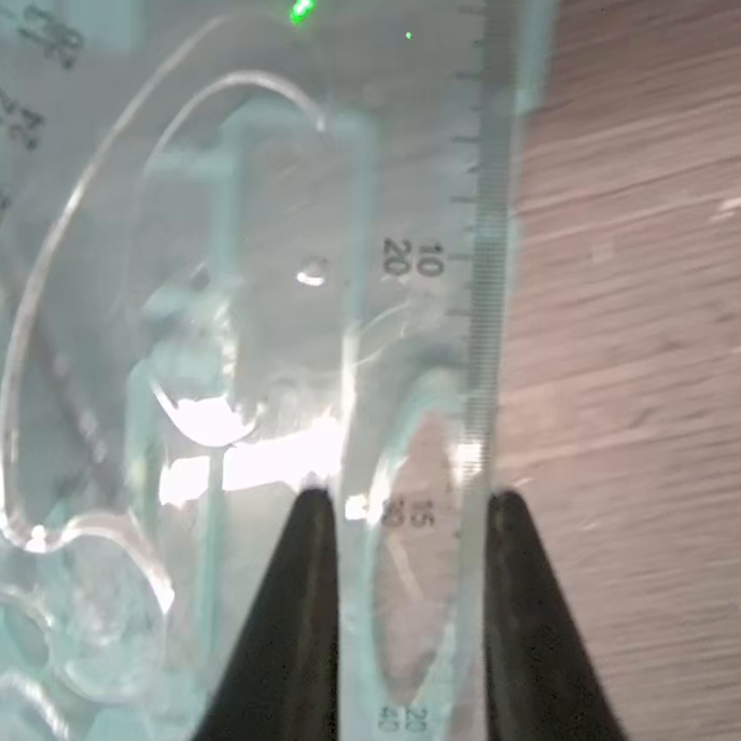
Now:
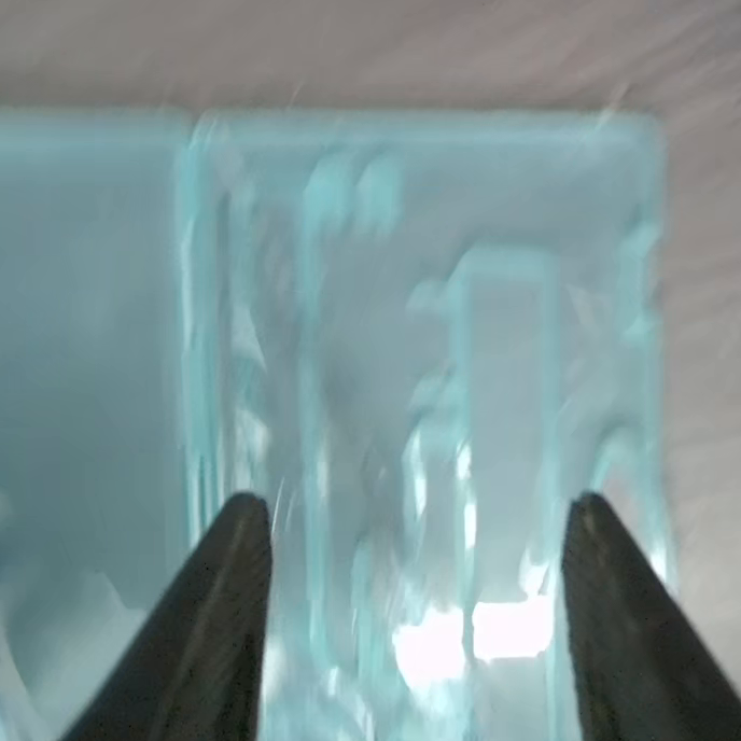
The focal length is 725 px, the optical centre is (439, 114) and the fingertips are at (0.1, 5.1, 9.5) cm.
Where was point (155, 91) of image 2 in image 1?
out of view
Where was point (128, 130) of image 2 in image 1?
out of view
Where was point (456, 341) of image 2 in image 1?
[219, 227]
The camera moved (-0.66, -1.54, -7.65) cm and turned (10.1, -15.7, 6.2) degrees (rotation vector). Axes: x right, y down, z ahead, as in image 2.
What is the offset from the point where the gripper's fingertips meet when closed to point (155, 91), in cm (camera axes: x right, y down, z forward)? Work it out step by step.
Same point in image 1: out of view, so can't triangulate
Depth by eye ≈ 26.7 cm
Right of the camera = (x - centre x) * depth / focal length = (155 - 439) * 26.7 / 725 = -10.5 cm
Down from the camera = (y - centre y) * depth / focal length = (91 - 114) * 26.7 / 725 = -0.8 cm
From the fingertips = (right, down, depth) - fingertips = (-10.5, -0.8, 26.7) - (0.1, 5.1, 9.5) = (-10.6, -5.9, 17.2) cm
Would the fingertips close on that exact spot? no
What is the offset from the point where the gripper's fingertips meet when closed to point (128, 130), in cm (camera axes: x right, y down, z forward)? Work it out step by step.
Same point in image 1: out of view, so can't triangulate
Depth by eye ≈ 27.3 cm
Right of the camera = (x - centre x) * depth / focal length = (128 - 439) * 27.3 / 725 = -11.7 cm
Down from the camera = (y - centre y) * depth / focal length = (130 - 114) * 27.3 / 725 = 0.6 cm
From the fingertips = (right, down, depth) - fingertips = (-11.7, 0.6, 27.3) - (0.1, 5.1, 9.5) = (-11.8, -4.5, 17.8) cm
Would the fingertips close on that exact spot? no
